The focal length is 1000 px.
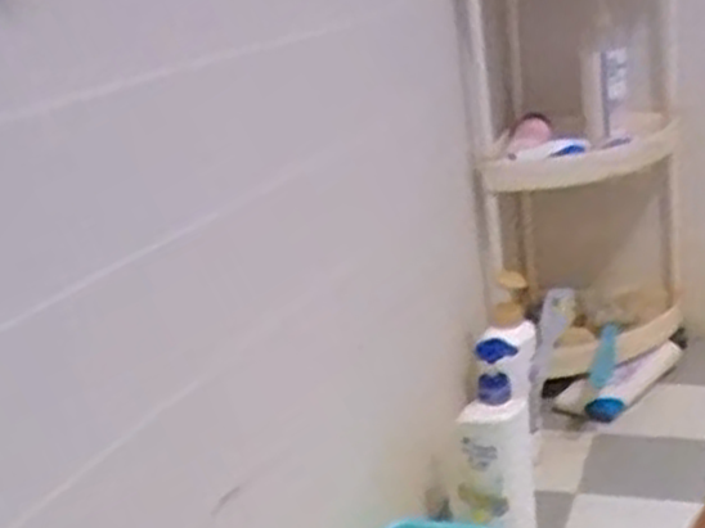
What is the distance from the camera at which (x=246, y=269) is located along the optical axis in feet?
2.50

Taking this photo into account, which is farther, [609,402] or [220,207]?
[609,402]

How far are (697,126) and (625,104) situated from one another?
0.361 feet

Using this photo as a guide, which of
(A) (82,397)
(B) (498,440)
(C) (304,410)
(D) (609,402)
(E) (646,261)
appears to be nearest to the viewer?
(A) (82,397)

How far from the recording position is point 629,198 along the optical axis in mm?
1541

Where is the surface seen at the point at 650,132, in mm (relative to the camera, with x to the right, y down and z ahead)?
(419, -185, 1380)

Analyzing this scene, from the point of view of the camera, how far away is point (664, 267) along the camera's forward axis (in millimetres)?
1537

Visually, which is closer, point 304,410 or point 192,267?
point 192,267

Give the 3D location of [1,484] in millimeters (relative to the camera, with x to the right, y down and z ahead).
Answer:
(-177, 112, 518)

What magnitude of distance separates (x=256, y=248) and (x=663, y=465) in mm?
711

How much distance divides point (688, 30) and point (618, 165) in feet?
0.74

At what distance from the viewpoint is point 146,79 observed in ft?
2.03

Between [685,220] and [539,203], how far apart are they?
0.22 m

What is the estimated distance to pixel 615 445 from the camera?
1305mm

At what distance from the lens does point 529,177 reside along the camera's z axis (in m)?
1.32

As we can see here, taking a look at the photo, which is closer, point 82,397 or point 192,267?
point 82,397

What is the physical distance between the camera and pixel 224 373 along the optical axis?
72.8 centimetres

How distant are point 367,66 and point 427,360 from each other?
0.36m

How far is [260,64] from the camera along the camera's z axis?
0.76 m

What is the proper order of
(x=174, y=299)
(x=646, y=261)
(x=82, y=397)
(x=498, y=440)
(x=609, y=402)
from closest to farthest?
(x=82, y=397), (x=174, y=299), (x=498, y=440), (x=609, y=402), (x=646, y=261)

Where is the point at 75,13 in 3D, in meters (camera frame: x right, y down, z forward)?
(-0.165, -0.150, 0.613)

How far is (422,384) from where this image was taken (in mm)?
1154

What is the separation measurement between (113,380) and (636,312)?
3.499 ft
